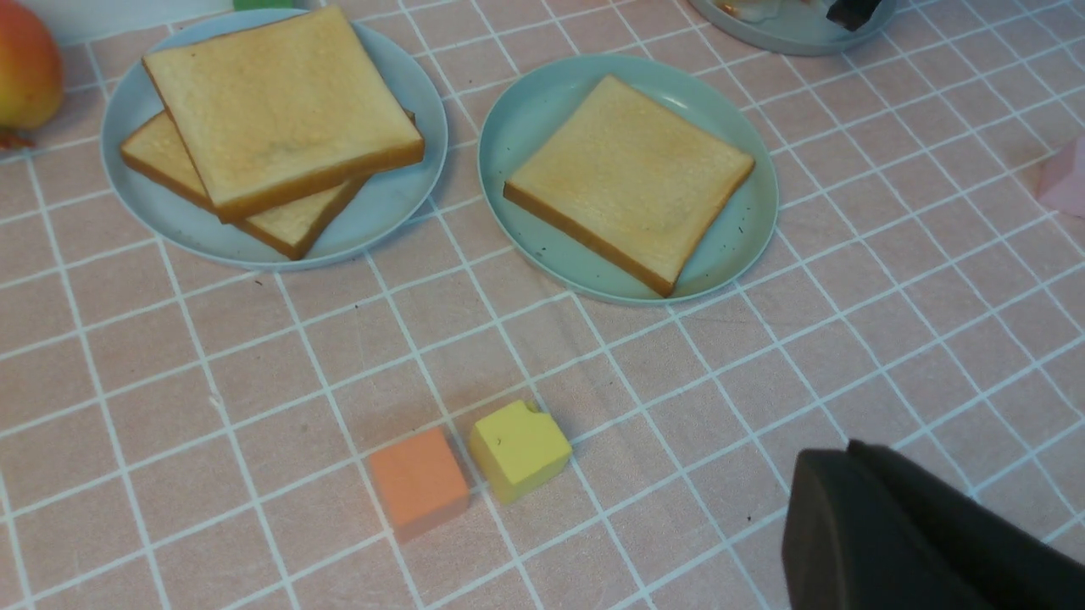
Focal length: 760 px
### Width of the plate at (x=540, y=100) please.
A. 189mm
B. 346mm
A

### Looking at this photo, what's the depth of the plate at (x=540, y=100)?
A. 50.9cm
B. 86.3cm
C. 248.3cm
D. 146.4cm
A

